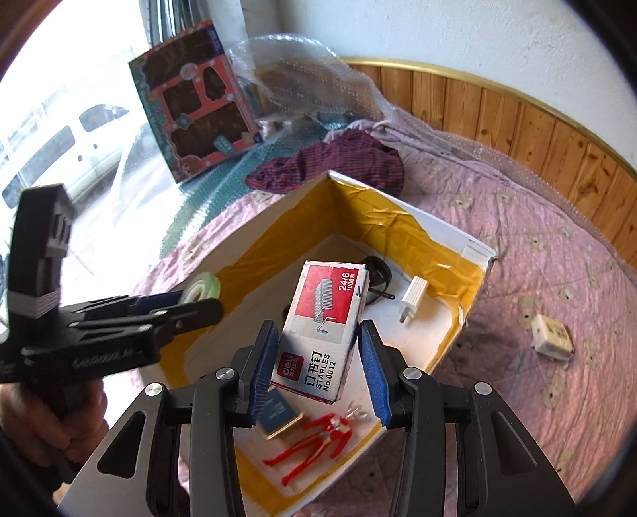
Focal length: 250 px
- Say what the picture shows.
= A gripper is holding a box of staples over an open box of small items on a pink quilted cover.
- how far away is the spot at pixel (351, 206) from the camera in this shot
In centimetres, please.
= 31.0
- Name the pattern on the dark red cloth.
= Checked
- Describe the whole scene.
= A black gripper with blue-tipped jaws holds a small red and white box of staples above an open white box lined with yellow tape. The open box sits on a pink quilted cover and has red-handled pliers, a white plug-like item and a black cable in it. Behind it are a dark red checked cloth, clear bubble wrap, a colourful box with cut-out windows and a curved wooden panel along the wall.
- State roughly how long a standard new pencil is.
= A standard new pencil is about 19 centimetres long.
